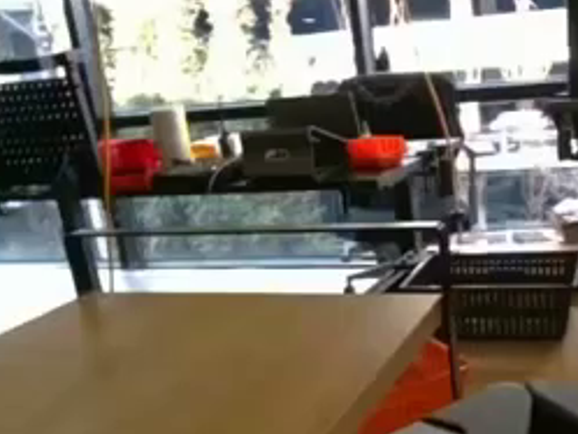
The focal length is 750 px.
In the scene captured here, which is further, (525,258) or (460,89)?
(460,89)

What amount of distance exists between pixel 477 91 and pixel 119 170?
5.398ft

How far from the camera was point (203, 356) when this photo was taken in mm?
315

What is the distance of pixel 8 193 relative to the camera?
2862 mm

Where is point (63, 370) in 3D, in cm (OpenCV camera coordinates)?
(-8.7, 6.2, 32.1)

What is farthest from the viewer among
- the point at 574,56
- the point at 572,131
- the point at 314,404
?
the point at 574,56

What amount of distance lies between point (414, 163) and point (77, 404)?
2380 mm

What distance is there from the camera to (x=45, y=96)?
2.620 metres

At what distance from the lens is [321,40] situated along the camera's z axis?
368.4 centimetres

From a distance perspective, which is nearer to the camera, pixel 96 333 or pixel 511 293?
pixel 96 333

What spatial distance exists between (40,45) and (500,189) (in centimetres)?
261.2

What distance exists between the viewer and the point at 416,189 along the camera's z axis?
2811 millimetres

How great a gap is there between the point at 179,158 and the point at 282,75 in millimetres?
1100

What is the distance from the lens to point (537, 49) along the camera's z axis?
333.4 centimetres

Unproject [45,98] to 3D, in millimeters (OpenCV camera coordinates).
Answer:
(-740, -363, 2625)

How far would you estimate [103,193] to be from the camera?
276.5 cm

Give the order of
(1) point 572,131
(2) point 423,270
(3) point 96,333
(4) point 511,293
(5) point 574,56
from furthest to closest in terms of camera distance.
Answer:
(5) point 574,56 → (1) point 572,131 → (2) point 423,270 → (4) point 511,293 → (3) point 96,333

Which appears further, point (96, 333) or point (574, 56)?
point (574, 56)

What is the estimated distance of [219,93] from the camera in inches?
154.59

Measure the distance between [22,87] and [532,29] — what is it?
2083mm

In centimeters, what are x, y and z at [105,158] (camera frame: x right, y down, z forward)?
(-57.9, -18.2, 268.6)

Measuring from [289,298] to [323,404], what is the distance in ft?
0.409

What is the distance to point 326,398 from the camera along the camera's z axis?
256 mm
